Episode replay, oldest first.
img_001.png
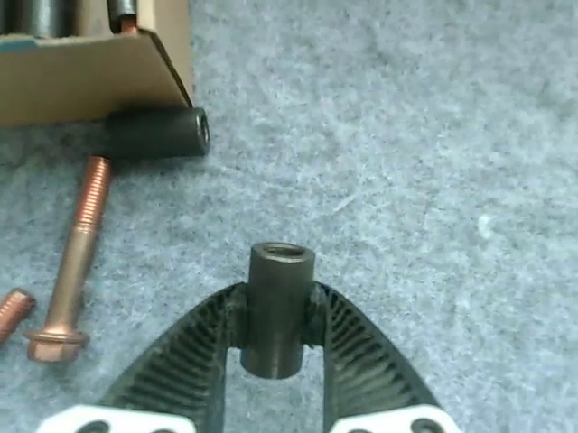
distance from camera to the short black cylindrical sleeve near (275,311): 0.11 meters
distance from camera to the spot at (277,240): 0.16 meters
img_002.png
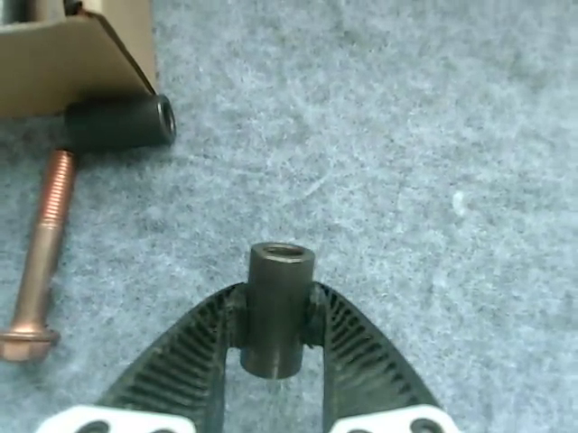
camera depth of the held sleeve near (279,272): 0.11 meters
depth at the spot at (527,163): 0.16 meters
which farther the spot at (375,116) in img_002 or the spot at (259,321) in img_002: the spot at (375,116) in img_002
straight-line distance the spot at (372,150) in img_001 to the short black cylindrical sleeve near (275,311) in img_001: 0.08 meters
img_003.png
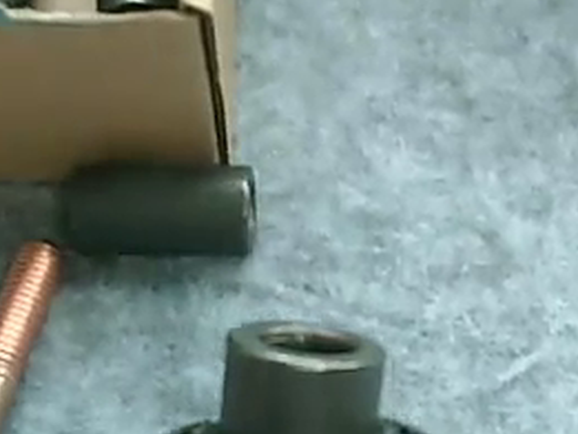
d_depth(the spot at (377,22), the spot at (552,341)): 0.04 meters
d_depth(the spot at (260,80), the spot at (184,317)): 0.03 meters
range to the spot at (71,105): 0.19 meters
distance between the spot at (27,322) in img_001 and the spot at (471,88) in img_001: 0.19 meters
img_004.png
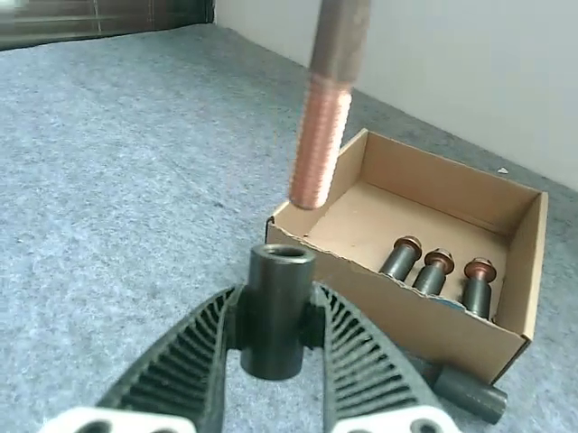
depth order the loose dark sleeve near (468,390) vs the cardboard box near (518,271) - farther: the cardboard box
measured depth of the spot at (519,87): 0.41 meters
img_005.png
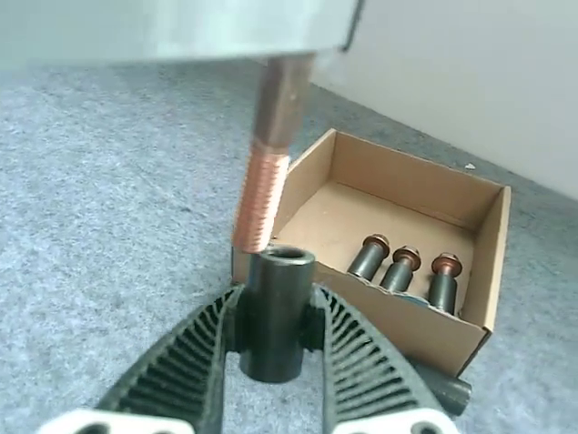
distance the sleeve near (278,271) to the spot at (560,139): 0.40 meters
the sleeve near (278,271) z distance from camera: 0.11 meters
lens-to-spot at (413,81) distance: 0.47 meters
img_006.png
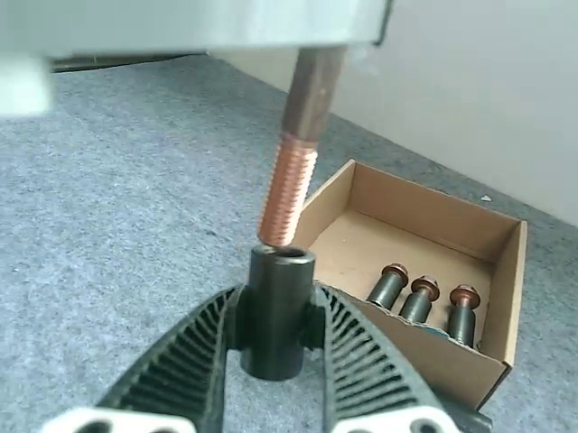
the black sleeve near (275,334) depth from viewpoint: 0.11 meters
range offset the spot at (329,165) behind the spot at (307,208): 0.16 meters
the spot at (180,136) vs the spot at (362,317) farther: the spot at (180,136)
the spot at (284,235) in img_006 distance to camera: 0.11 meters
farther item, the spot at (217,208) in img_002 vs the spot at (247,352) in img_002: the spot at (217,208) in img_002
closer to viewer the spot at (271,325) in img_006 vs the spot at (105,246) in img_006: the spot at (271,325) in img_006
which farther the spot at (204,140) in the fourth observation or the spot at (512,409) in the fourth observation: the spot at (204,140) in the fourth observation
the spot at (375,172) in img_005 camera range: 0.35 meters
